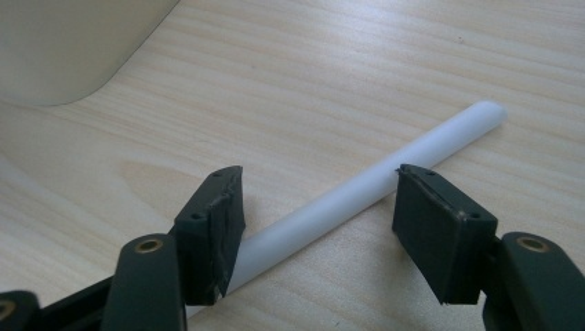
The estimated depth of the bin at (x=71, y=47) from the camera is 12 centimetres.
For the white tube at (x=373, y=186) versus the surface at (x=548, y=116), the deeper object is the surface at (x=548, y=116).
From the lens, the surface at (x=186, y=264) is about 7 centimetres away.
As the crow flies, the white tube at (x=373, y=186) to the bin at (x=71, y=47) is 13 centimetres.
